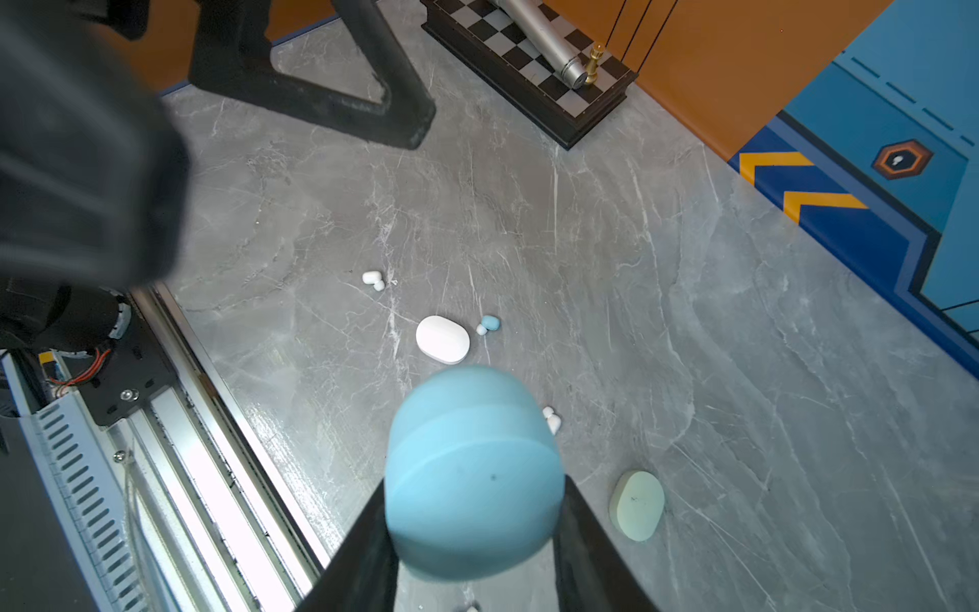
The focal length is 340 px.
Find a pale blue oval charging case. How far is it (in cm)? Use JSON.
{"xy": [471, 472], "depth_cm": 6.7}
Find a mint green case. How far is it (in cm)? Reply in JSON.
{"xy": [637, 505], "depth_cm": 33.1}
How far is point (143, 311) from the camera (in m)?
0.37
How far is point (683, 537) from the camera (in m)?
0.35
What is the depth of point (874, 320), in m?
0.46
